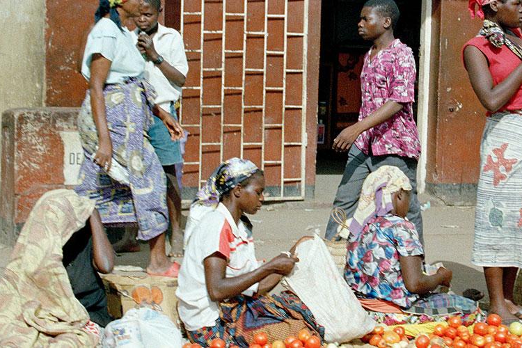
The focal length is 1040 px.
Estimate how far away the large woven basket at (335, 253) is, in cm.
634.4
